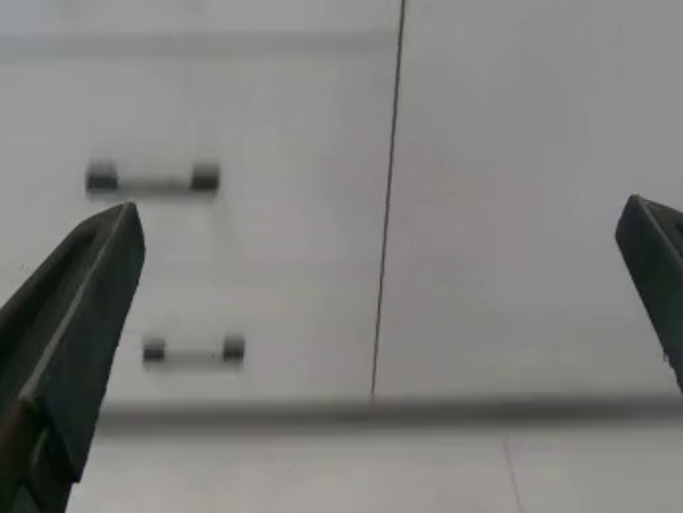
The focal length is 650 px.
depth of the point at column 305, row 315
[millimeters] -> 646 mm
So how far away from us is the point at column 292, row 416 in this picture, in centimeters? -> 83.8 cm
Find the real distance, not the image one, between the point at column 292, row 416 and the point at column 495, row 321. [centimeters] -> 31.4 cm
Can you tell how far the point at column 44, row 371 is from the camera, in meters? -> 0.084 m
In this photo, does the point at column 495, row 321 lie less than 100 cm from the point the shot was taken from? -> yes
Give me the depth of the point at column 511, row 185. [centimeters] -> 53.9 cm
